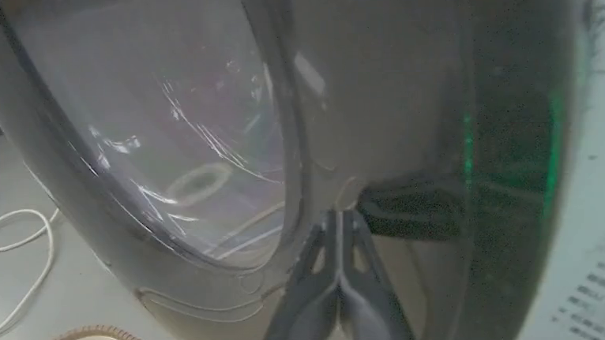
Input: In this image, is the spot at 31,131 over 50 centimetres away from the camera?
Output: no
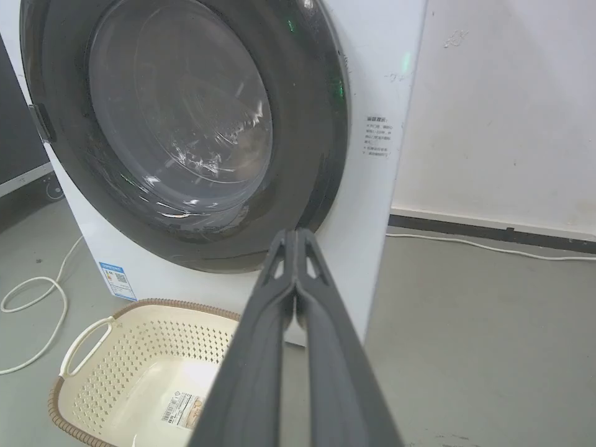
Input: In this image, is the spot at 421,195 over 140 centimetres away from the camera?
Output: no
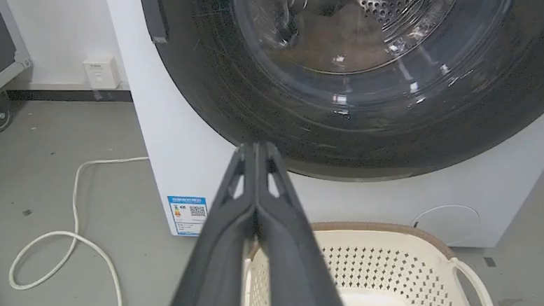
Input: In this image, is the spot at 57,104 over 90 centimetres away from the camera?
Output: yes
